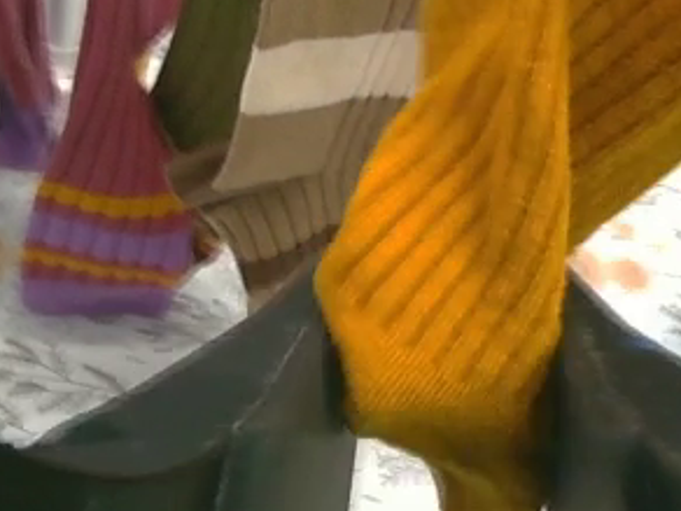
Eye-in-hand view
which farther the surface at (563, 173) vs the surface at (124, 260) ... surface at (124, 260)
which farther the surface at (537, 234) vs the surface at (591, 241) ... surface at (591, 241)
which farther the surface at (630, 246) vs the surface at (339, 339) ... surface at (630, 246)
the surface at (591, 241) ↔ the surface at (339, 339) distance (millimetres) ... 532
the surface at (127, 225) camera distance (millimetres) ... 420
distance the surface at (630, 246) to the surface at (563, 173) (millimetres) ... 549
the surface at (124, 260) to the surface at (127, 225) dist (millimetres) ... 23
